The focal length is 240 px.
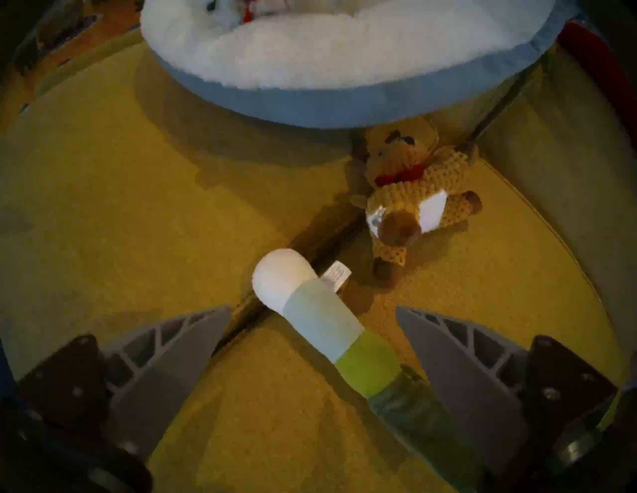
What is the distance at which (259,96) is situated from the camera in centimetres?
19.0

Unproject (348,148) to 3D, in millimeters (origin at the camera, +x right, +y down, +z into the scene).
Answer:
(43, -120, 296)

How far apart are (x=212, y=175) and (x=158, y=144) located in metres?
0.08

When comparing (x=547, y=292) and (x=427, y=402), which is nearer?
(x=427, y=402)

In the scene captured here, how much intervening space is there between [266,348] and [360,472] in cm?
13.3

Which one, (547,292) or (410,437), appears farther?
(547,292)

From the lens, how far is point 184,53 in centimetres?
19.0

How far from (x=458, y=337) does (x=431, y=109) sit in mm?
187

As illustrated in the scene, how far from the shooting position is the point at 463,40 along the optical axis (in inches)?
5.24

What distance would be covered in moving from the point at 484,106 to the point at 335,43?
1.203 ft

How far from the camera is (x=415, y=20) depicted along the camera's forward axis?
0.14 metres

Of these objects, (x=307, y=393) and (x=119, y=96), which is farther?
(x=119, y=96)

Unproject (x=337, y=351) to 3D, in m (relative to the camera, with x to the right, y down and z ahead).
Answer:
(0.018, 0.081, 0.179)

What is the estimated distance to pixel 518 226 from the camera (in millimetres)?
295

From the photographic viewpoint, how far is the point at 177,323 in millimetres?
83

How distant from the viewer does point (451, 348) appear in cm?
7.1

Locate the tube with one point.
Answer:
(327, 323)

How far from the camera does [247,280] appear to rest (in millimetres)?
237
